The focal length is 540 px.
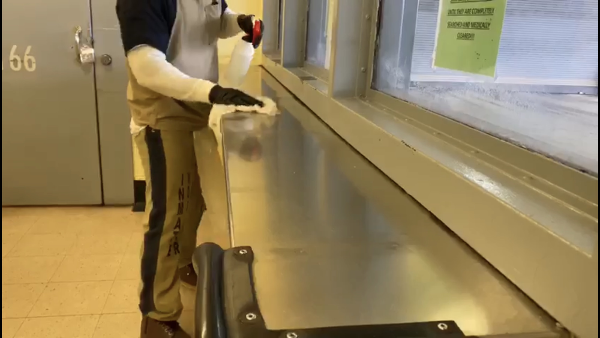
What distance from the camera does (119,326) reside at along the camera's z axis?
2066 mm

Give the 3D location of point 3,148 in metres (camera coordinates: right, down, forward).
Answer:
(-1.73, -0.12, 3.15)

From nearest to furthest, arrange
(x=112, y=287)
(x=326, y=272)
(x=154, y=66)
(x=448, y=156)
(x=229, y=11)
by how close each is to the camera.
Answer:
1. (x=326, y=272)
2. (x=448, y=156)
3. (x=154, y=66)
4. (x=229, y=11)
5. (x=112, y=287)

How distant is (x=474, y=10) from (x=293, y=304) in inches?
23.4

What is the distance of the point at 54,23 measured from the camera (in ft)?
9.77

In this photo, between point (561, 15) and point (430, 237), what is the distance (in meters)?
0.42

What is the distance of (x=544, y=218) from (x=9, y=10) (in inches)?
124

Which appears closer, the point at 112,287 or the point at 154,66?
the point at 154,66

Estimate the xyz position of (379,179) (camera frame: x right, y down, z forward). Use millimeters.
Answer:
(148, 20, 1006)

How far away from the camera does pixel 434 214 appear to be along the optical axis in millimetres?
804

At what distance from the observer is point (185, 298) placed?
2.25 metres

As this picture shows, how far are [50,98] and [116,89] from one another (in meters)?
0.38

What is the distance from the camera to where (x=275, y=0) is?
3064mm

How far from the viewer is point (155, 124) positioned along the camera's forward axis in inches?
70.0

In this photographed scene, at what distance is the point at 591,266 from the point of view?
47 cm

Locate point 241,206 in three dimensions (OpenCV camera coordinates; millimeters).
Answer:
(-93, 59, 859)

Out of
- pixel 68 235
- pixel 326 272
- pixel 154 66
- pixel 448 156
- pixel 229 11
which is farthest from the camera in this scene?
pixel 68 235

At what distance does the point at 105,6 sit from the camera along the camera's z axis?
2.96 meters

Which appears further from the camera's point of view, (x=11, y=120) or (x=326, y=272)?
(x=11, y=120)

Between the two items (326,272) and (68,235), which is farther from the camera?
(68,235)

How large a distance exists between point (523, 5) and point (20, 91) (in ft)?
9.67

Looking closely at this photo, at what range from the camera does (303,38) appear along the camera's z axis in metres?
2.48

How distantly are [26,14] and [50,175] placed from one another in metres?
0.93
